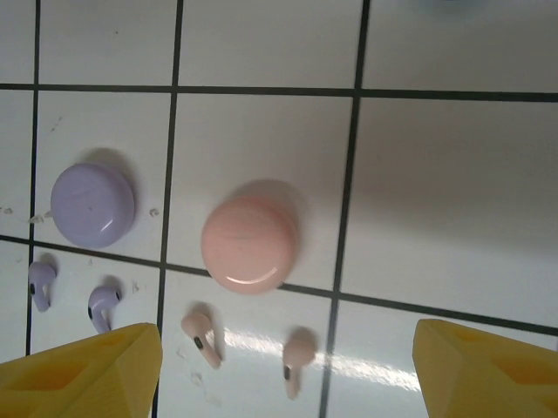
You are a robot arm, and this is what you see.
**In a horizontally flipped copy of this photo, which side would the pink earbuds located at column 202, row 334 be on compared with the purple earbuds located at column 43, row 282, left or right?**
left

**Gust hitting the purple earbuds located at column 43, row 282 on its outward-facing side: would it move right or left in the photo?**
right

